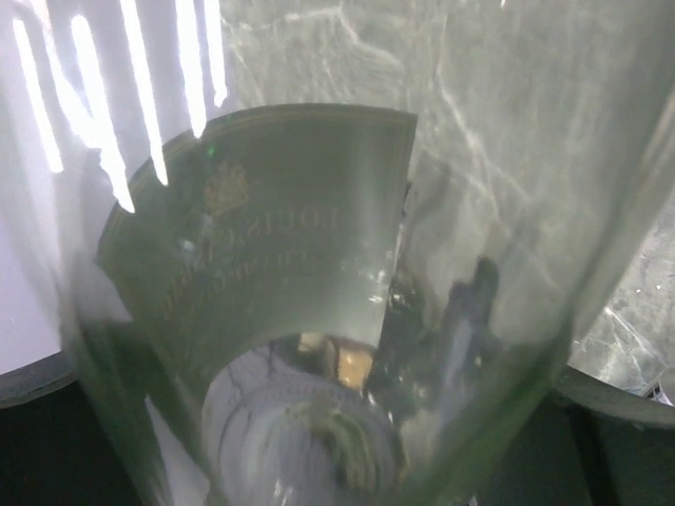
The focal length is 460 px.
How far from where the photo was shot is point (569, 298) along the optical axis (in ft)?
0.913

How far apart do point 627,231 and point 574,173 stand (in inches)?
1.69

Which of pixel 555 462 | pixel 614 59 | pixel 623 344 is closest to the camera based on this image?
pixel 555 462

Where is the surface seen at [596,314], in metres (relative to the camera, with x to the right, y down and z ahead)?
(0.158, 0.038, 0.275)

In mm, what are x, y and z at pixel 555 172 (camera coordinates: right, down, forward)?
(125, -46, 260)

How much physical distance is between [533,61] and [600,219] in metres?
0.097

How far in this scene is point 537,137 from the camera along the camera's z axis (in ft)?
0.853

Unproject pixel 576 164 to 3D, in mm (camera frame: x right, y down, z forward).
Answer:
(135, -50, 255)

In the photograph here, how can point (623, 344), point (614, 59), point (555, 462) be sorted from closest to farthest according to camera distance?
point (555, 462) < point (614, 59) < point (623, 344)

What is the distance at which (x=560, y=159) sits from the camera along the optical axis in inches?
10.15

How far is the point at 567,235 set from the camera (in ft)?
0.877

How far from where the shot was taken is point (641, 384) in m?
0.262

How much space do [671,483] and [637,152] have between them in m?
0.255

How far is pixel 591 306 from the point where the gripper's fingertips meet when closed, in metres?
0.206

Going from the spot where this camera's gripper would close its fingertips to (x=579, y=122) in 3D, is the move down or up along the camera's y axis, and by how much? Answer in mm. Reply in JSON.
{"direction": "up", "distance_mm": 90}

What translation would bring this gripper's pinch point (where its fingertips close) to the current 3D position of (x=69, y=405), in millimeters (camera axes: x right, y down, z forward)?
(-14, -7, -116)

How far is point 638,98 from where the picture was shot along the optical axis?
228mm

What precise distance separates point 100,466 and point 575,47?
280 millimetres

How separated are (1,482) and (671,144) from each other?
0.916 feet

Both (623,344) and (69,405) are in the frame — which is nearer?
(69,405)

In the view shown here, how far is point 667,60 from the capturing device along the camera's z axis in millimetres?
215

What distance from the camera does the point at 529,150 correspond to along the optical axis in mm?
262

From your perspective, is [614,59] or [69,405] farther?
[614,59]

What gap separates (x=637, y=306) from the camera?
25.4cm

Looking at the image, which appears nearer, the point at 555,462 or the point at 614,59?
the point at 555,462

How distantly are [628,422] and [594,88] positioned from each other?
256 mm

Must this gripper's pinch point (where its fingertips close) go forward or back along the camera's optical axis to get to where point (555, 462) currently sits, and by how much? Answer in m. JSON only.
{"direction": "back", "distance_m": 0.118}
